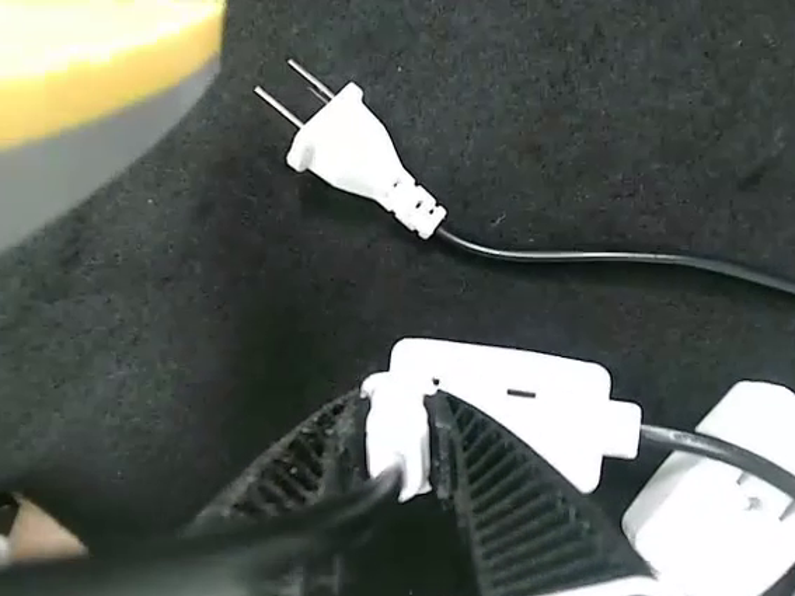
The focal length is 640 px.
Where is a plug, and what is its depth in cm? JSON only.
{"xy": [344, 143], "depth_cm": 15.4}
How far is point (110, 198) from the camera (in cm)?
17.0
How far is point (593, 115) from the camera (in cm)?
16.1
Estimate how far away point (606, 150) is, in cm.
16.1
